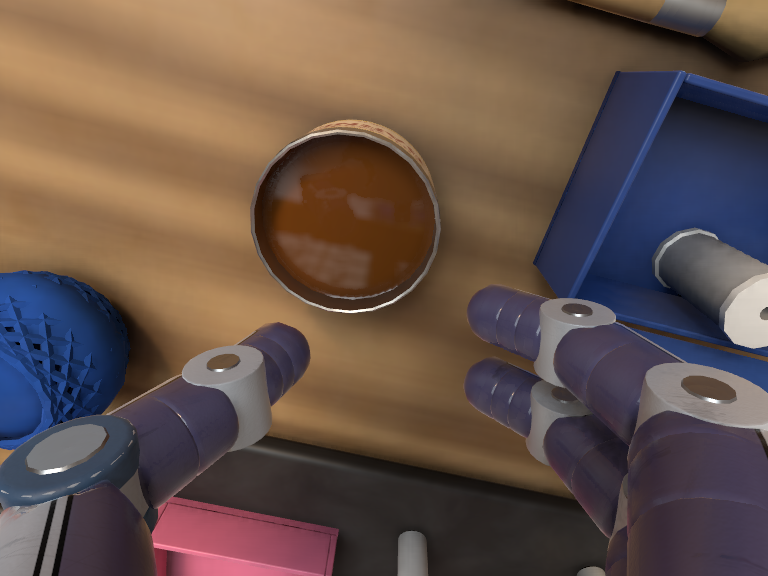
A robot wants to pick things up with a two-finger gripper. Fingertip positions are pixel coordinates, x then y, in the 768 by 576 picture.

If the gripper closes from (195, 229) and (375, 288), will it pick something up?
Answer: No

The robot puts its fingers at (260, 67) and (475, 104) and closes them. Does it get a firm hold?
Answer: No

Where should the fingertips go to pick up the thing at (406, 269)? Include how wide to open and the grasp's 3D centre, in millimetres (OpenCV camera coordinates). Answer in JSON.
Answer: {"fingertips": [[256, 166], [445, 244]], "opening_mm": 90, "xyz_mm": [-14, -36, 195]}

